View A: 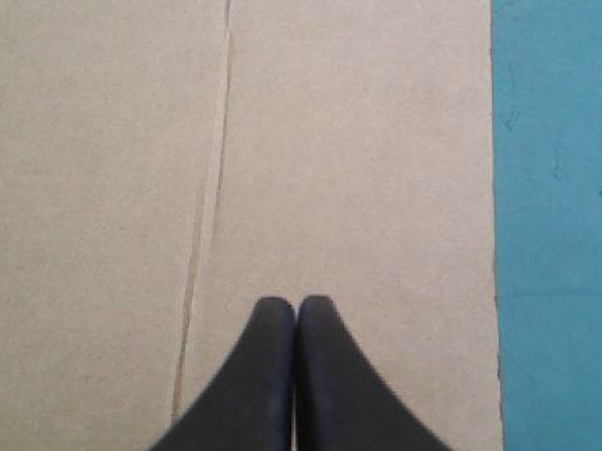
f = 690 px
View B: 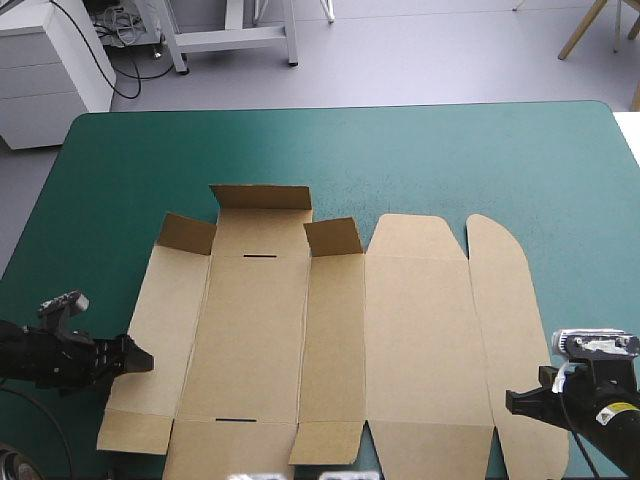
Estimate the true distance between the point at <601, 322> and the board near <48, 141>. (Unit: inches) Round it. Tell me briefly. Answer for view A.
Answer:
8 inches
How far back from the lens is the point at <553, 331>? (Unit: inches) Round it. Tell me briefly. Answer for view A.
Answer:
Estimated at 9 inches.
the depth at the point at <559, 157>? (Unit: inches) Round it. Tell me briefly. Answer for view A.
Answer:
Around 10 inches.
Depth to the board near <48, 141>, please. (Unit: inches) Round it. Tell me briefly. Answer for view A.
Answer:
10 inches, roughly.
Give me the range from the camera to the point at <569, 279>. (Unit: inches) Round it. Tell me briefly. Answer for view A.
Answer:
9 inches or so.
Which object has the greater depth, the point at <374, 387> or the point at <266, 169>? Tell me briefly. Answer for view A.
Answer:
The point at <266, 169>, by depth.
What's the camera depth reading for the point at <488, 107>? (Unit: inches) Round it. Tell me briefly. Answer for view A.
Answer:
10 inches.
